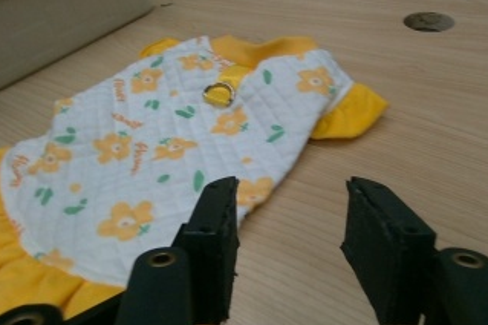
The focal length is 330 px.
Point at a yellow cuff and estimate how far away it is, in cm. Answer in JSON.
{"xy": [358, 111], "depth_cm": 22.8}
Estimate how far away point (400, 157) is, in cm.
21.2
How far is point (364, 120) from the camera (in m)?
0.226
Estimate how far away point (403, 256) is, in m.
0.070
